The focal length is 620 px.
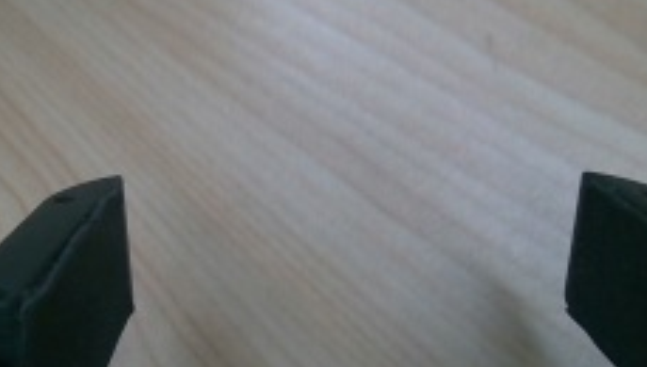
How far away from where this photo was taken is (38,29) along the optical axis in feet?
0.470

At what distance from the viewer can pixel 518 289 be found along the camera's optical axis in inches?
4.64

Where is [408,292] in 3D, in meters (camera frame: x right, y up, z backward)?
(0.016, -0.021, -0.118)

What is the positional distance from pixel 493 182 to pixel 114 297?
0.253 feet

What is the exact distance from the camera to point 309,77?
5.38 inches

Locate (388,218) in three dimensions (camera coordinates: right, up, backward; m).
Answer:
(0.013, -0.007, -0.124)

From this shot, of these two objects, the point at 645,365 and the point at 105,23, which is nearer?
the point at 645,365

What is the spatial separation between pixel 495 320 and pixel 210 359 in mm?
53

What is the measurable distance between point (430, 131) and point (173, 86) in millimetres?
58

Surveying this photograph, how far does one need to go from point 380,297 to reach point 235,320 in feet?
0.091

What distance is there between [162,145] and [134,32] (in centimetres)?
3.2

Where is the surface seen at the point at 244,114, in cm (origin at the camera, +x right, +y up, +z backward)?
(-1.7, 1.5, -13.3)

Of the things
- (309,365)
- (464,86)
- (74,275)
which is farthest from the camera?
(464,86)

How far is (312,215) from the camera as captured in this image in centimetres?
12.4

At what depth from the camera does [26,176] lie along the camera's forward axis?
0.422ft

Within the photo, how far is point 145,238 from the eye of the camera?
123mm

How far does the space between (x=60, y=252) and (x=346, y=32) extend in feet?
0.294

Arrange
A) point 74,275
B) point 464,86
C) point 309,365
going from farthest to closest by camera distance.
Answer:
point 464,86
point 309,365
point 74,275

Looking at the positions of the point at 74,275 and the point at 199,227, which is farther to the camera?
the point at 199,227

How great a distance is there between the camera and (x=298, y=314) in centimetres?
11.7

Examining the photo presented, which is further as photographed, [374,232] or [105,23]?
[105,23]

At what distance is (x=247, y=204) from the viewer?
12.5 cm

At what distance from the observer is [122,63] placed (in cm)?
13.9
